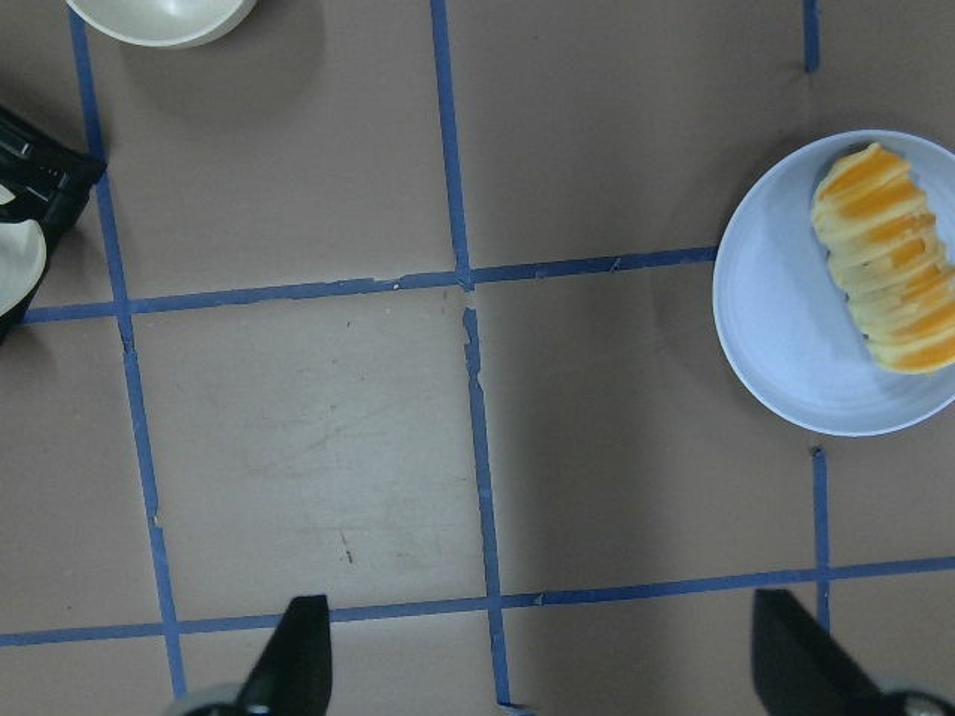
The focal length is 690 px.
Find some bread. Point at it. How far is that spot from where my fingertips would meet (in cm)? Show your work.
Where the fingertips would meet: pixel (535, 608), depth ≈ 16.0 cm
Bread: pixel (890, 258), depth ≈ 42.8 cm
Ahead = object depth - fingertip depth = 42.8 - 16.0 = 26.8 cm
Right of the fingertips ≈ 24.1 cm
Down from the fingertips ≈ -12.1 cm
Distance = √(ahead² + right² + down²) = √(26.8² + 24.1² + (-12.1)²) = 38.0 cm
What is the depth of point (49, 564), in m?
0.51
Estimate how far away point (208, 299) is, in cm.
48.1
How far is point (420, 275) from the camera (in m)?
0.48
